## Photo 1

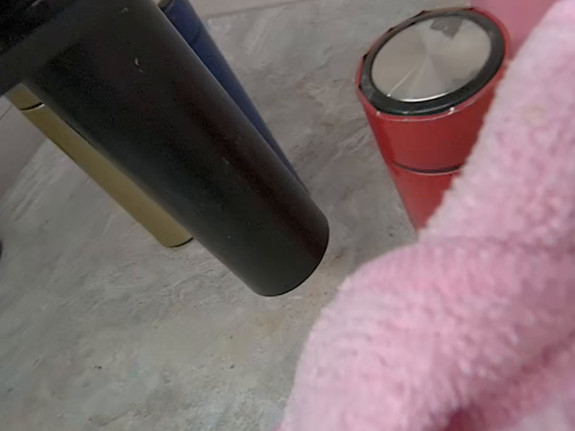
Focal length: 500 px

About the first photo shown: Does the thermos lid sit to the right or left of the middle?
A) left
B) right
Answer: B
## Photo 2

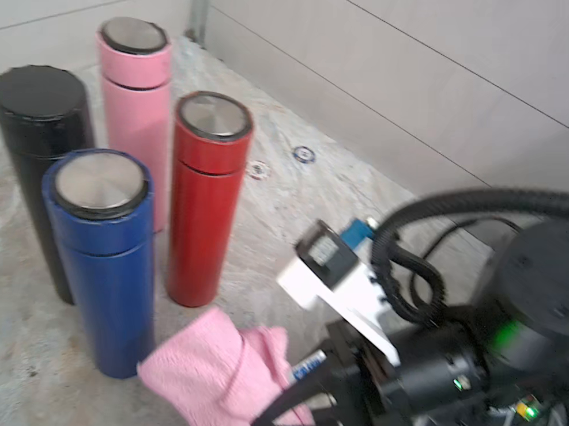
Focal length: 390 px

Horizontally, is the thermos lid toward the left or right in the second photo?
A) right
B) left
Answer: B
